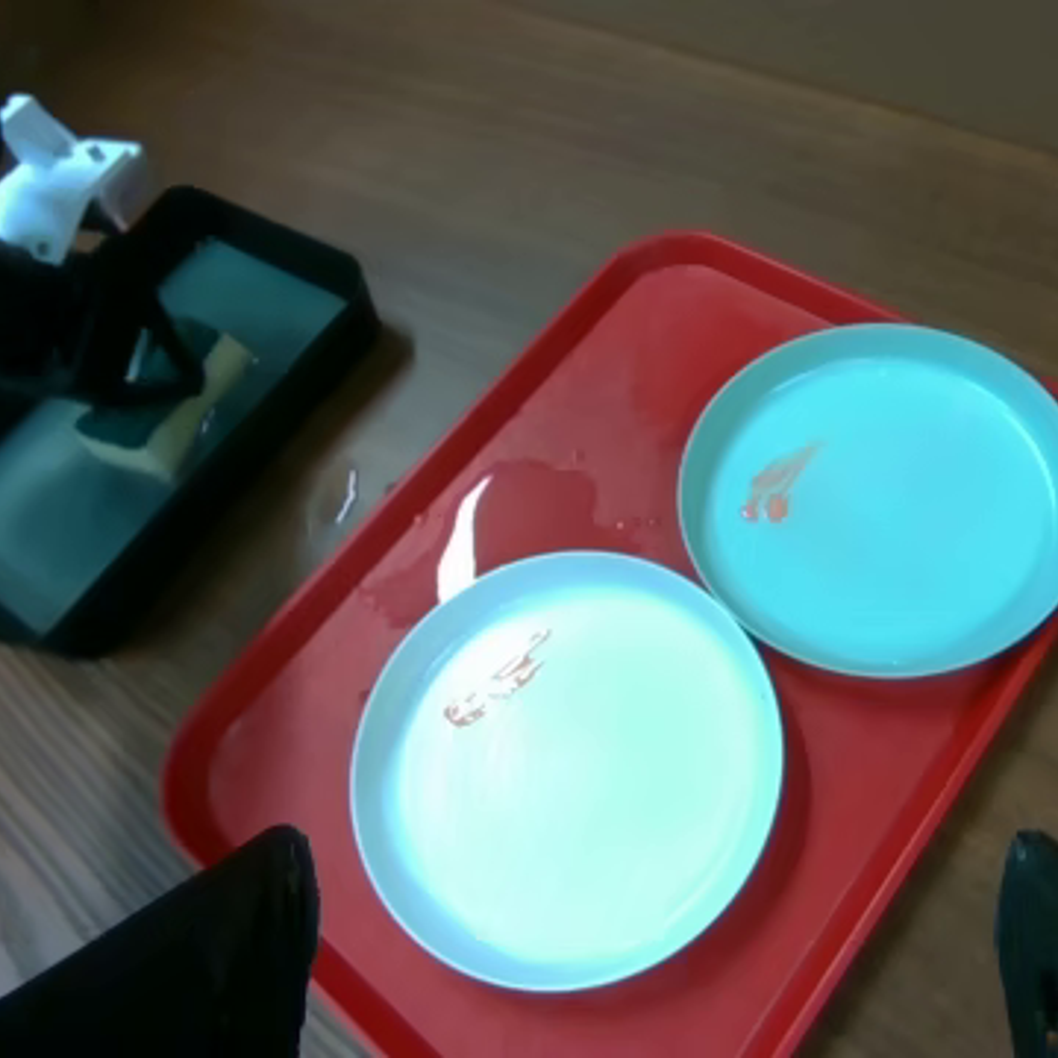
The real-world width of the plate located at (568, 733) is close to 18 cm.
In this image, the depth of the plate located at (568, 733) is roughly 42 cm.
The estimated depth of the sponge located at (139, 439) from the camera is 51 cm.
